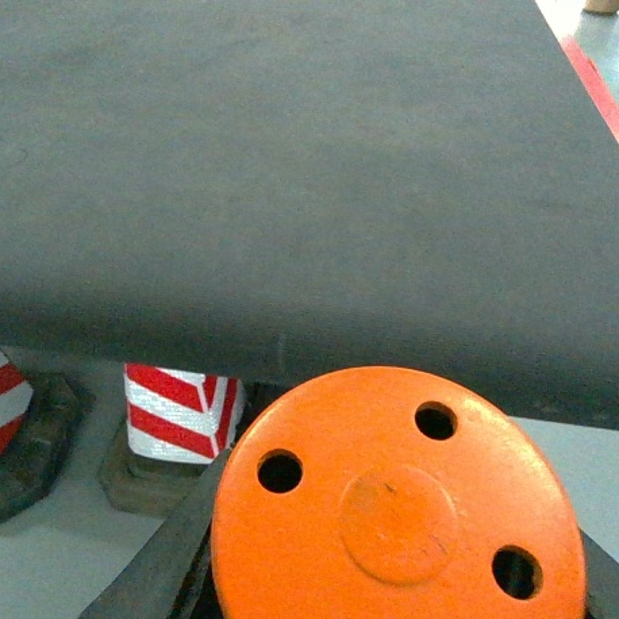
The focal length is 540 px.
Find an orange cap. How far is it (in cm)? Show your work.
Location: (389, 514)
Edges: (215, 508), (571, 508)
Span in pixels = 571 - 215 = 356 px
Actual span ~ 4.4 cm
Distance = focal length * actual span / span in pixels = 540 * 4.4 / 356 = 6.7 cm
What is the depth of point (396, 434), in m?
0.069
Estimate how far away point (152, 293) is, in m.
0.400
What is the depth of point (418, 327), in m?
0.381
